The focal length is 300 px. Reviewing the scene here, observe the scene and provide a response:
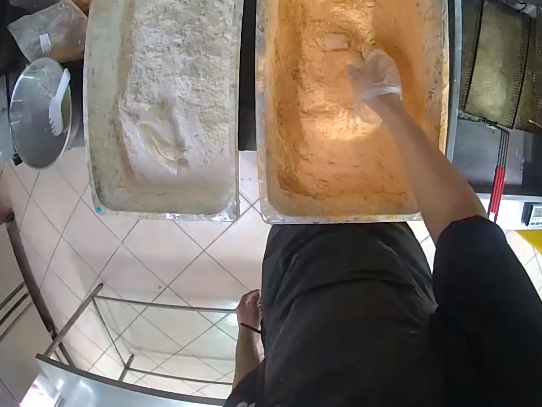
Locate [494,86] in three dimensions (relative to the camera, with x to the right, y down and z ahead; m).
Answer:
(0.530, -0.296, 0.546)

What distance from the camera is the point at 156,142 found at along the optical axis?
0.57 metres

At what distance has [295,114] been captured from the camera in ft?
1.88

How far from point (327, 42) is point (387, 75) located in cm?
14.9

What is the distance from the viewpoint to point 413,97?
531 millimetres

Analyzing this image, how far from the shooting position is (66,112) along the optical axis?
574 mm

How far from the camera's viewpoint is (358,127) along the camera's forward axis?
1.857ft

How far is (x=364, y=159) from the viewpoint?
0.59m

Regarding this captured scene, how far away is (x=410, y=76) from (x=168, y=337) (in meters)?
2.06

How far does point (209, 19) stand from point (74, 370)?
8.800ft

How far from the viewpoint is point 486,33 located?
494 mm

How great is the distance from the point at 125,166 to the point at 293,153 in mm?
378

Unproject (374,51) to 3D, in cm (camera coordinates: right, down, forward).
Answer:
(16.5, -25.7, 44.1)

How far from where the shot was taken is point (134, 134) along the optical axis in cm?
59.6

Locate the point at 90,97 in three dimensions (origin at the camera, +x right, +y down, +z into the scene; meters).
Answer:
(-0.356, -0.202, 0.484)

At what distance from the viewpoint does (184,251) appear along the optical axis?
1.66m
